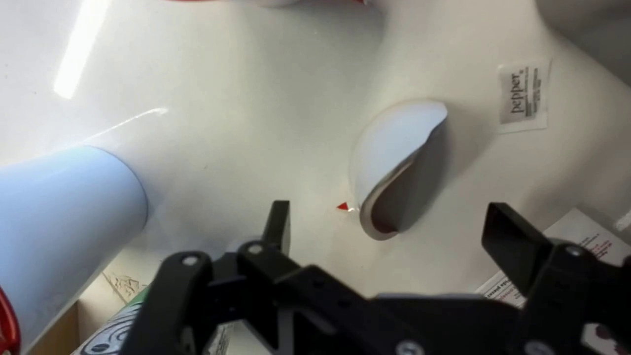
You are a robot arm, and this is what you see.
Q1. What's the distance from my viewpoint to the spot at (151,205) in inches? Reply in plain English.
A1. Seen from the camera, the spot at (151,205) lies at a depth of 9.7 inches.

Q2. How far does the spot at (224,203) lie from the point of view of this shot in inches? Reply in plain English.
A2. The distance from the camera to the spot at (224,203) is 9.5 inches.

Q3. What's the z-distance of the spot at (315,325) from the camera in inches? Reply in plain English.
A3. The spot at (315,325) appears at a camera distance of 3.3 inches.

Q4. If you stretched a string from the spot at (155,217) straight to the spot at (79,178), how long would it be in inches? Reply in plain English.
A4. The spot at (79,178) lies at a distance from the spot at (155,217) of about 2.4 inches.

